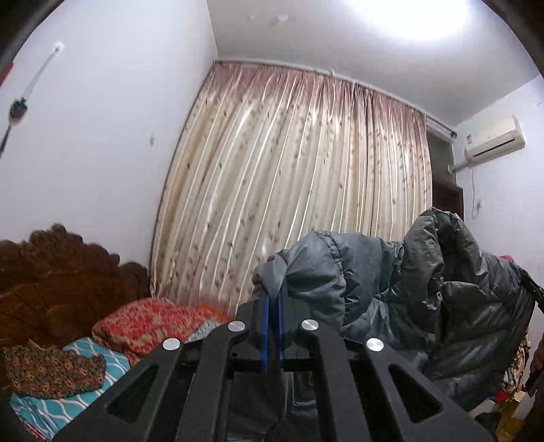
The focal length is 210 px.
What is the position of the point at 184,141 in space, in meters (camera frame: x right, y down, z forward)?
(-0.694, -0.711, 1.437)

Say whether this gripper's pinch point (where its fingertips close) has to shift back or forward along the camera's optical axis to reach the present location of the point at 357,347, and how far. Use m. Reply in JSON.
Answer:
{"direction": "back", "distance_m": 0.063}

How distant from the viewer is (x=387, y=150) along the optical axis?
59.18 inches

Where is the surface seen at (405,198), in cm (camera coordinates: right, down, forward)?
(113.6, -28.2, 150.2)

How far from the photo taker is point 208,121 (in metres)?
1.46

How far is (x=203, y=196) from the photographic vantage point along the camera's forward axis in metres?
1.46

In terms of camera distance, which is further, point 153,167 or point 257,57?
point 257,57

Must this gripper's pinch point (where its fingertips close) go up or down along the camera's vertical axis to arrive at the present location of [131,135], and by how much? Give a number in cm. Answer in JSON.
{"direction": "up", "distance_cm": 56.9}

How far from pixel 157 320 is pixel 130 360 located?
0.840 feet

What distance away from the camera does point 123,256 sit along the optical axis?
1047mm

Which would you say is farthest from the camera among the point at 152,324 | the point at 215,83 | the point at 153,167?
the point at 215,83

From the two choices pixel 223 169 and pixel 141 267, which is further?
pixel 223 169

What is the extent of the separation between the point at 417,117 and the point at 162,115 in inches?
90.52

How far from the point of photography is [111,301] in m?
0.89

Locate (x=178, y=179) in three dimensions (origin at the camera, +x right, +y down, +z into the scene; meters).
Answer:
(-0.713, -0.396, 1.437)

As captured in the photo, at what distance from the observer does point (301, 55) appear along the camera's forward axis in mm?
1376

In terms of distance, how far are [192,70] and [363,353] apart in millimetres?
1853

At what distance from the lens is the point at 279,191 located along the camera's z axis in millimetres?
1482

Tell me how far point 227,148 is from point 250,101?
47.5 cm

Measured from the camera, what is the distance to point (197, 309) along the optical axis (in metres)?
1.07

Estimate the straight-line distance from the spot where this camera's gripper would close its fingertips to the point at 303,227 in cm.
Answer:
136.9

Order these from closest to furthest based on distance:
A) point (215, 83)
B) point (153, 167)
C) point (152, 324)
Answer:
point (152, 324) < point (153, 167) < point (215, 83)

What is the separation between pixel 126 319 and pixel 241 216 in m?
1.01

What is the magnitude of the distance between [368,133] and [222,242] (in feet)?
4.89

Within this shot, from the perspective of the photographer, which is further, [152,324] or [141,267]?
[141,267]

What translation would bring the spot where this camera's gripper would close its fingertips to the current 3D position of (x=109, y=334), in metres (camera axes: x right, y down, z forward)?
(-0.723, 0.423, 0.496)

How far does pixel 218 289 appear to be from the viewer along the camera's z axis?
56.48 inches
